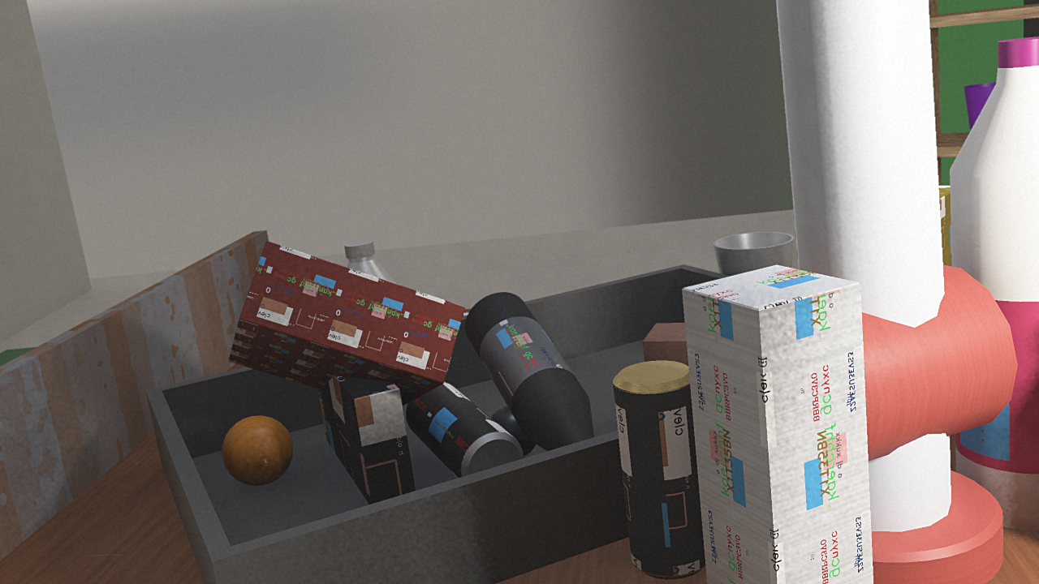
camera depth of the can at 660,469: 640 mm.
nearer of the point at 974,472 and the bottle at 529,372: The point at 974,472.
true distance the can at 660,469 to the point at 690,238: 4280 mm.
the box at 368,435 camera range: 799 mm.
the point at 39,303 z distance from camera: 4837 mm.
